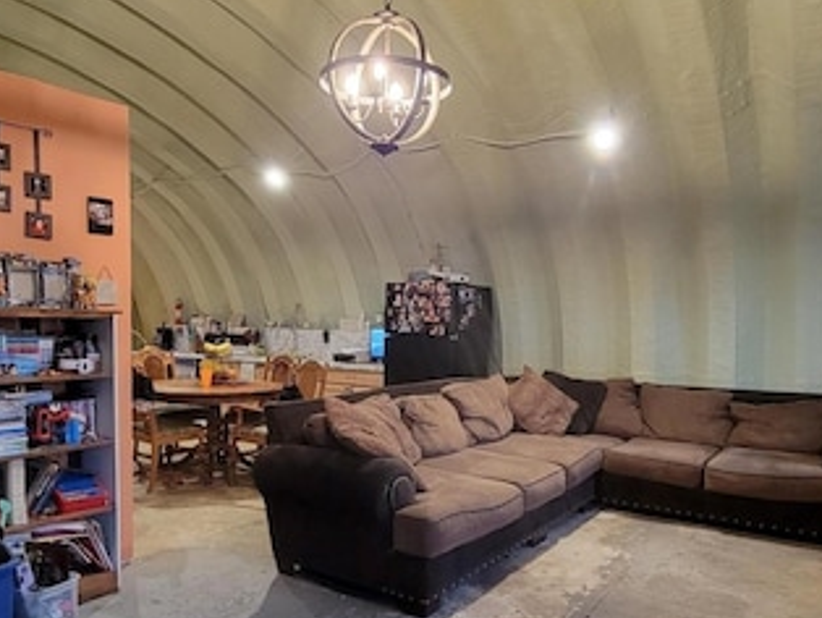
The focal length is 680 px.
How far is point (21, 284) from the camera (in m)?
3.156
